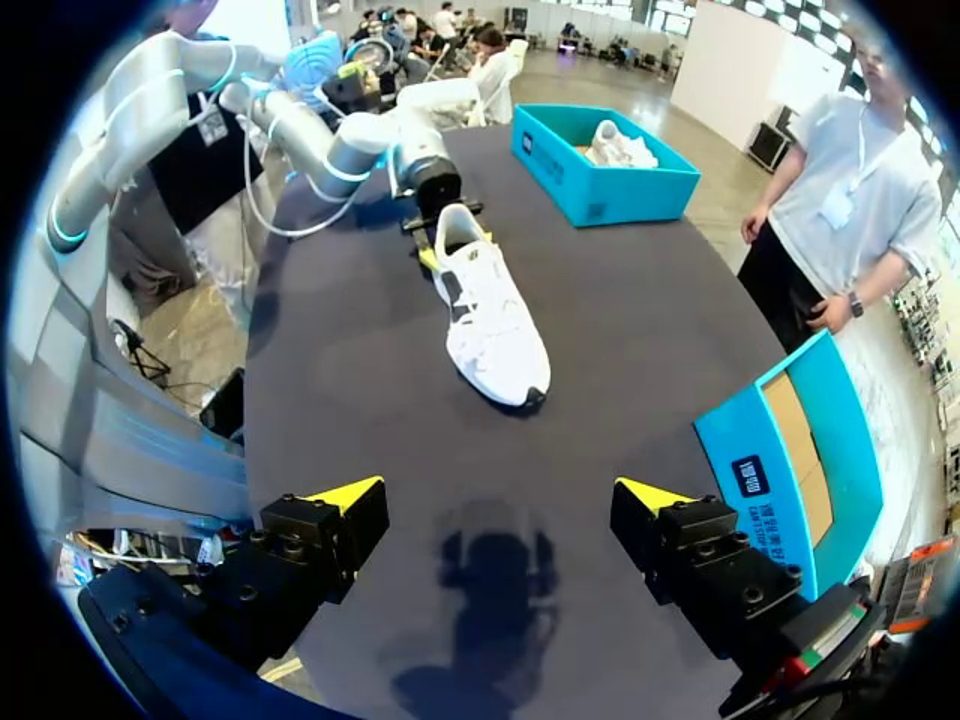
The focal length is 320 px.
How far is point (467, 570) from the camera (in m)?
0.309
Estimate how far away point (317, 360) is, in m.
0.418
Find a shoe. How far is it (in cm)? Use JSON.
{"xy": [495, 345], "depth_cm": 36.0}
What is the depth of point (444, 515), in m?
0.337
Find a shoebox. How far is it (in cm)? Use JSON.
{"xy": [594, 195], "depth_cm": 49.0}
